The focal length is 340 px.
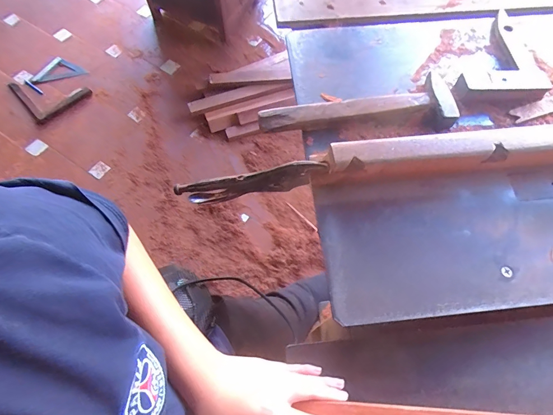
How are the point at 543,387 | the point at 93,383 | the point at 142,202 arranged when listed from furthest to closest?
the point at 142,202
the point at 543,387
the point at 93,383

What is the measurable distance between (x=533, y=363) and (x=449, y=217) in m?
0.199

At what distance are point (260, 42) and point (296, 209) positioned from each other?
0.950 m

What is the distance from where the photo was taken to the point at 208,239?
1.294 m

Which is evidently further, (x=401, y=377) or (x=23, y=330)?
(x=401, y=377)

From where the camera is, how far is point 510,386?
1.327 feet

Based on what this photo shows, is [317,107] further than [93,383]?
Yes

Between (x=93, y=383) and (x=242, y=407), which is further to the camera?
(x=242, y=407)

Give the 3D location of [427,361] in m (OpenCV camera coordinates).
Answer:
(0.185, 0.188, 0.417)

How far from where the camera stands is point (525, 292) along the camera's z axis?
1.345 feet

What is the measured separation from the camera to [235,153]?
1473 mm

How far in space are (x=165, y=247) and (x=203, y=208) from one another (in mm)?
203

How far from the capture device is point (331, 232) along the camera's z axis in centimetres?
44.0

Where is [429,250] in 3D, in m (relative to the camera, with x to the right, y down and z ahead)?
(0.194, 0.055, 0.433)

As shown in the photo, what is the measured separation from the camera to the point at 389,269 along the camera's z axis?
42.3cm

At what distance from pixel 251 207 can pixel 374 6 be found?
2.732 feet

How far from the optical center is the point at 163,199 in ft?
4.494

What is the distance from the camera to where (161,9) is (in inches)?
75.98

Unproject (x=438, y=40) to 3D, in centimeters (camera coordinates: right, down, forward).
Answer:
(28.6, -29.5, 60.1)

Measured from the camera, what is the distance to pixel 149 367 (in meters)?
0.269

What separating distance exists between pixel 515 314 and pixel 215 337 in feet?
1.302

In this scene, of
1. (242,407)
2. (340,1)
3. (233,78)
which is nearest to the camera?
(242,407)

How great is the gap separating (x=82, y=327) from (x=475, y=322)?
441 millimetres
